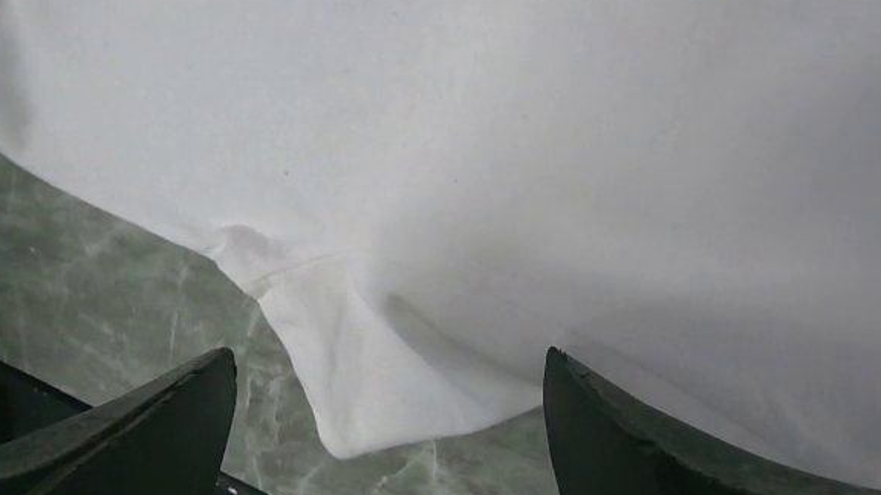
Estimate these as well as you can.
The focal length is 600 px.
Query: find the forward offset of the white cloth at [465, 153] from the fingertips along the approach axis
Reply in plain English.
Result: Approx. 60 mm.
Query: Estimate how far the white cloth sits to the left or right of the gripper tips. Reply in plain English.
Result: It comes to 21 mm to the right.
